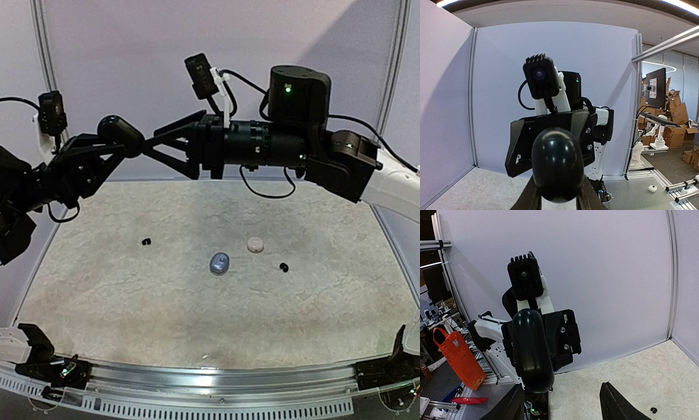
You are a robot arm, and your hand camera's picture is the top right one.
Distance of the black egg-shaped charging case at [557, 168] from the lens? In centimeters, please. I'd estimate 5.5 centimeters.
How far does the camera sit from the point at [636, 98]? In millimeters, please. 780 millimeters.
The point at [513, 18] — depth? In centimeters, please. The camera is 256.1 centimeters from the point at [513, 18].
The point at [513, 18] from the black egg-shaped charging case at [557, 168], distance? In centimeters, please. roughly 315.7 centimeters
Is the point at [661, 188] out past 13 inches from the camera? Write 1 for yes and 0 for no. 1
